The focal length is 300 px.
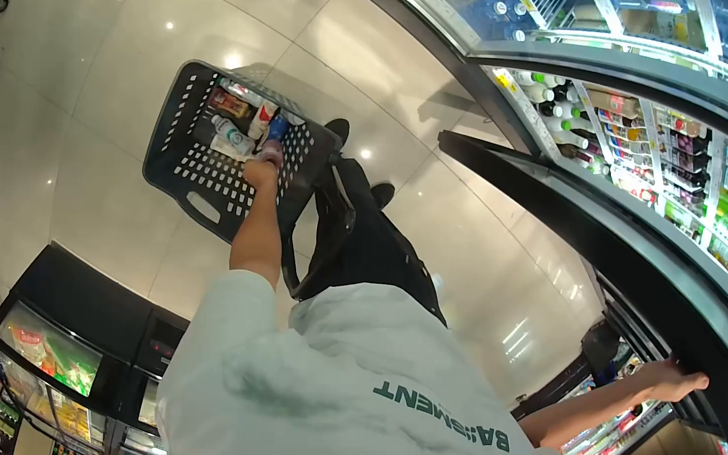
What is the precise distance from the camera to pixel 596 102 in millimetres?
779

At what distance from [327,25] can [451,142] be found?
72.1 centimetres

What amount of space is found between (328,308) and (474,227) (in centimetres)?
160.2

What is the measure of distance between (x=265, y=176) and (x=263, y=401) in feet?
1.74

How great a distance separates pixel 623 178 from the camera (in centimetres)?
99.3

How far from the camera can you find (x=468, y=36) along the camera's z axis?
84.7 cm

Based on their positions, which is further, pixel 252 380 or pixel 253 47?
pixel 253 47

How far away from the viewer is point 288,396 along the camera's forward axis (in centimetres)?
18.5

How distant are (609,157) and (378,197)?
3.877 feet

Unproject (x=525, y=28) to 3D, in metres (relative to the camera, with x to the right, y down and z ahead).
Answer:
(0.570, -0.676, 0.762)

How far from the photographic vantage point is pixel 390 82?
126.0cm

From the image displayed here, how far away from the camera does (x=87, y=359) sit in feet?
3.80

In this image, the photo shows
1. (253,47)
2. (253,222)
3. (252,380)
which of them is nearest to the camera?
(252,380)

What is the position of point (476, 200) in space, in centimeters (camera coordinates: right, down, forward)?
(67.7, -15.8, 173.5)

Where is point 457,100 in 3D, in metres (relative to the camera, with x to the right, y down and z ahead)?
(0.502, -0.663, 1.448)

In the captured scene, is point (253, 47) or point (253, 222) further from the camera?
point (253, 47)

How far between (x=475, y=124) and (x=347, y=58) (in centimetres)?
76.9

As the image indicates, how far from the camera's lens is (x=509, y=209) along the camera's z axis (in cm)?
186.5

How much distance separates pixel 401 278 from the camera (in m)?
0.60

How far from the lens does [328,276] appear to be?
0.53 m

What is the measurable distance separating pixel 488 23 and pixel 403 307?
1.03 meters

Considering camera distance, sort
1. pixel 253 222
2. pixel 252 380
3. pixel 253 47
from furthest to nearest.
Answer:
1. pixel 253 47
2. pixel 253 222
3. pixel 252 380
